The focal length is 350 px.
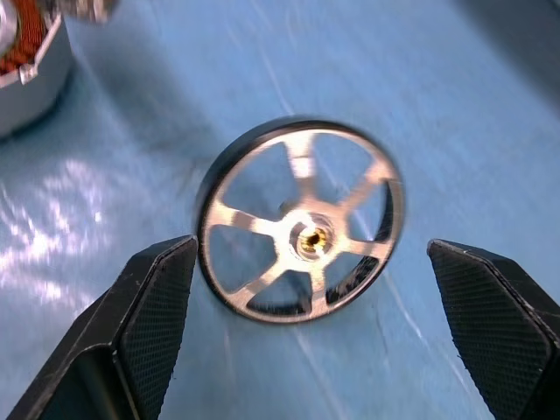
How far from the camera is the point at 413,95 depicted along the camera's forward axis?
0.263m

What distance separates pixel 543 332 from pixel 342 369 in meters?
0.114

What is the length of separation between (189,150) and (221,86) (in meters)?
0.051

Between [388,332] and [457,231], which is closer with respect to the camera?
[388,332]

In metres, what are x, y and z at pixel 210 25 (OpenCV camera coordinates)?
(-0.041, -0.120, 0.222)

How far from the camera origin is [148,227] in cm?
15.6

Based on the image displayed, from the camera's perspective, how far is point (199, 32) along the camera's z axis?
0.709 feet

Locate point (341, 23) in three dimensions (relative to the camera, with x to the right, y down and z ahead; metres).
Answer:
(0.054, -0.148, 0.270)

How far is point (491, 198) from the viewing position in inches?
9.66

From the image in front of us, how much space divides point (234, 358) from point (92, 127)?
0.128m

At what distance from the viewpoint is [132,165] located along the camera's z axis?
0.165 meters

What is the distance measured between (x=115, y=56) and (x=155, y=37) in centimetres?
2.9

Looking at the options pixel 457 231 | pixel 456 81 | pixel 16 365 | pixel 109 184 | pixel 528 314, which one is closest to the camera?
pixel 528 314

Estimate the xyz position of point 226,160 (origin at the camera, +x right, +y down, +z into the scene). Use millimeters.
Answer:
(-16, -17, 118)

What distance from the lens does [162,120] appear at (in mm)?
181

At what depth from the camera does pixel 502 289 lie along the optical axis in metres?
0.071

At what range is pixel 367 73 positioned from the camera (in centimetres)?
25.4

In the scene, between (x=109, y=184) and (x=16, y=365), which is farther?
(x=109, y=184)

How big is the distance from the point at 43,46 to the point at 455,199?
24.2 centimetres

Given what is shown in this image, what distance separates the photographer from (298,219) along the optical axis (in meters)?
0.127

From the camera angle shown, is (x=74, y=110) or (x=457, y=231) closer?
(x=74, y=110)

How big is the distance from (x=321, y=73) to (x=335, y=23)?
0.203ft

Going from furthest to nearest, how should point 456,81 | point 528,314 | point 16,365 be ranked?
point 456,81
point 16,365
point 528,314
